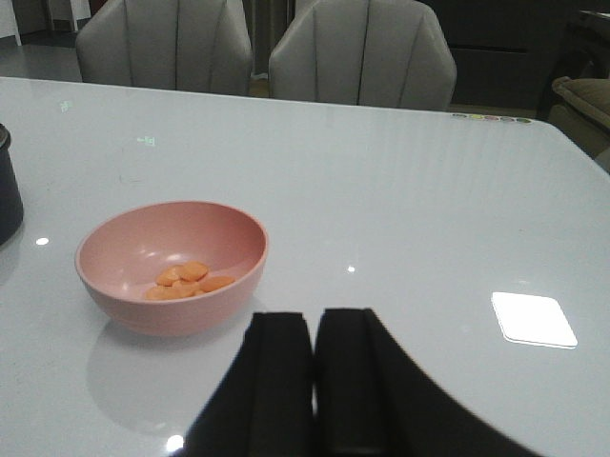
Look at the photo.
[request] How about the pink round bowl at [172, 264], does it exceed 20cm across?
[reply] No.
